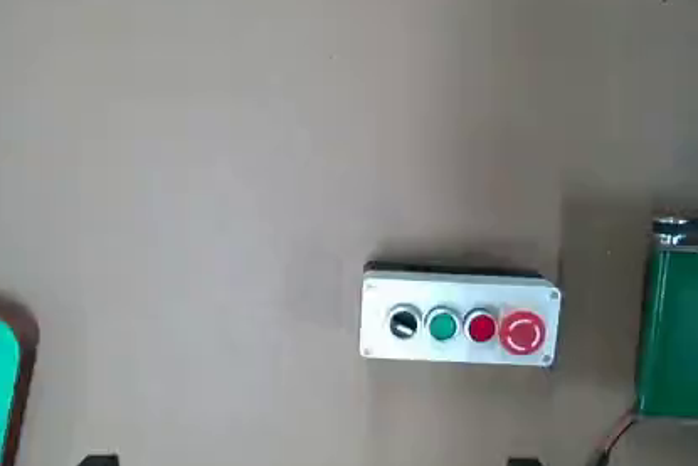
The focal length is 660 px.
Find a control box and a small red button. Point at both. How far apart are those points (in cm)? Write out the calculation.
Control box: at (426, 315), depth ≈ 55.9 cm
Small red button: at (523, 330), depth ≈ 54.7 cm
Offset in the image plane ≈ 8.1 cm
Depth offset = 55.9 − 54.7 = 1.2 cm
Total distance = √(offset in the image plane² + depth offset²) = √(8.1² + 1.2²) = 8.2 cm
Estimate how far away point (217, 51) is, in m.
0.58
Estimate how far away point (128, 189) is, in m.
0.61
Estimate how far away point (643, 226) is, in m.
0.61
